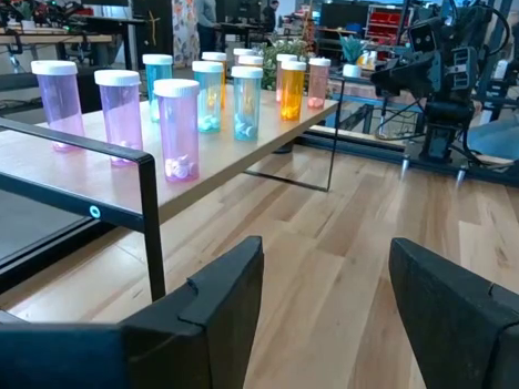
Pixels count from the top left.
the pink bottle at pixel (176, 90) longest visible dimension:
6.4 cm.
the pink bottle at pixel (176, 90) measured width:
2.2 cm.
farther from lens, the white cap at pixel (48, 68) or the pink bottle at pixel (176, 90):
The white cap.
